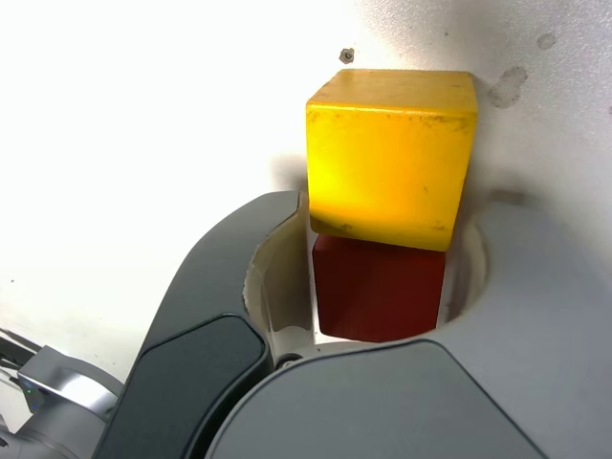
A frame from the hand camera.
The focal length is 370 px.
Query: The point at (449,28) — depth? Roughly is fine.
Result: About 11 cm from the camera.
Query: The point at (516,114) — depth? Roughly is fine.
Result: About 11 cm from the camera.
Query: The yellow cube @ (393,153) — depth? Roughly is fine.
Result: About 9 cm from the camera.
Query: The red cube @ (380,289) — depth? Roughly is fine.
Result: About 12 cm from the camera.
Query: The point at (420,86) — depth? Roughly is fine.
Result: About 10 cm from the camera.
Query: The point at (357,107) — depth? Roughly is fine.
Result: About 9 cm from the camera.
